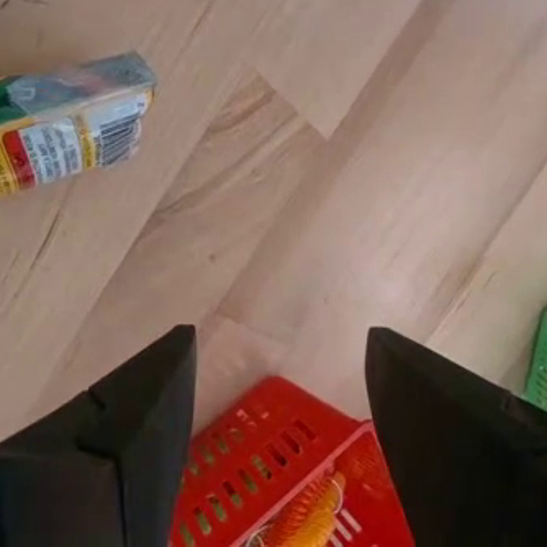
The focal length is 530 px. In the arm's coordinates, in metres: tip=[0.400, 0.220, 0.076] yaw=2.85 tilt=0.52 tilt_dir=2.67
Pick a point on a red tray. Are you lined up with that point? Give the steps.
Red tray: at (271, 474)
Spot straight below the gripper: (146, 213)
Error right in the picture ≈ 0.024 m
Error up in the picture ≈ -0.092 m
Picture right, in the arm's axes = (cos(yaw), sin(yaw)) = (cos(2.85), sin(2.85)) = (-0.958, 0.287)
Picture up, in the arm's axes = (-sin(yaw), cos(yaw)) = (-0.287, -0.958)
Move = error right × picture right + error up × picture up = 0.024 × (-0.958, 0.287) + (-0.092) × (-0.287, -0.958) = (0.003, 0.095) m
Goal = tip + move = (0.400, 0.220) + (0.003, 0.095) = (0.403, 0.315) m
Length of the move = √(0.003² + 0.095²) = 0.095 m
Lined up (within 0.02 m)? 0.095 ≥ 0.02, so no
